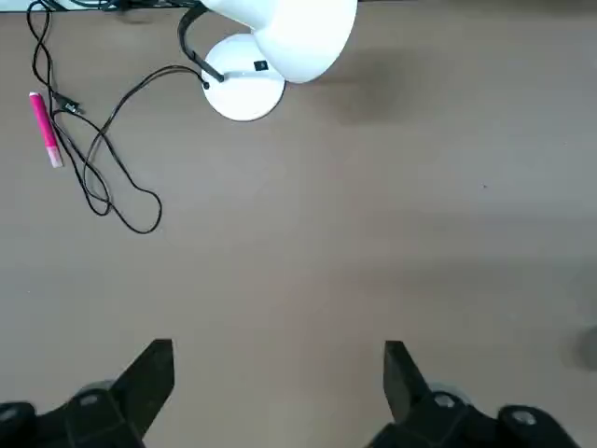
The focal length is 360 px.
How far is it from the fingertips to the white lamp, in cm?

26.9

